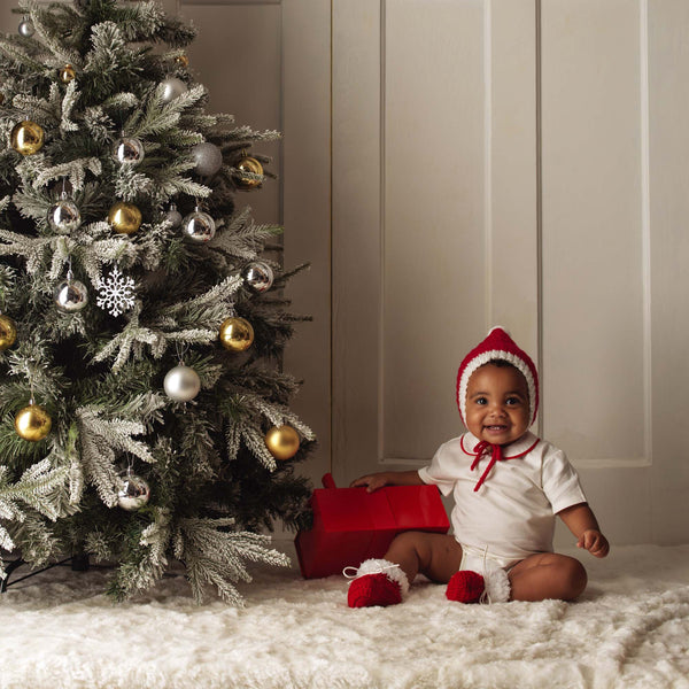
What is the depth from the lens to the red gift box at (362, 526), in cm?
151.8
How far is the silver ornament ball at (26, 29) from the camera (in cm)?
146.4
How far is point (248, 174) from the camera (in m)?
1.49
